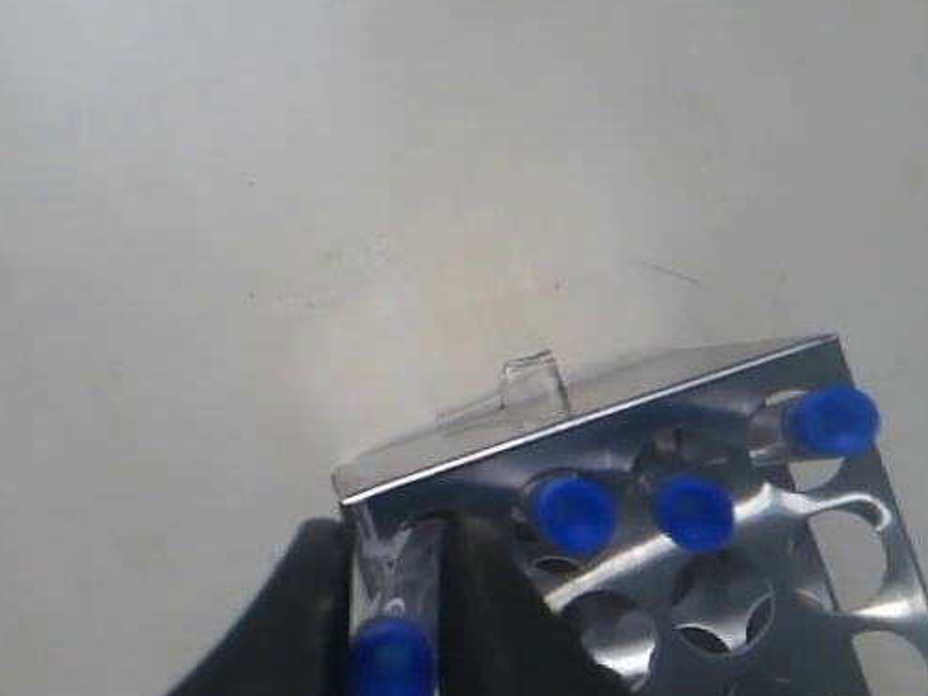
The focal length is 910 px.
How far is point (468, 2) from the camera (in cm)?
28.2
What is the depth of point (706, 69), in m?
0.289
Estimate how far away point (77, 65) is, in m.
0.268
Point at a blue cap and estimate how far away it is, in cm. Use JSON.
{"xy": [576, 511], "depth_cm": 15.0}
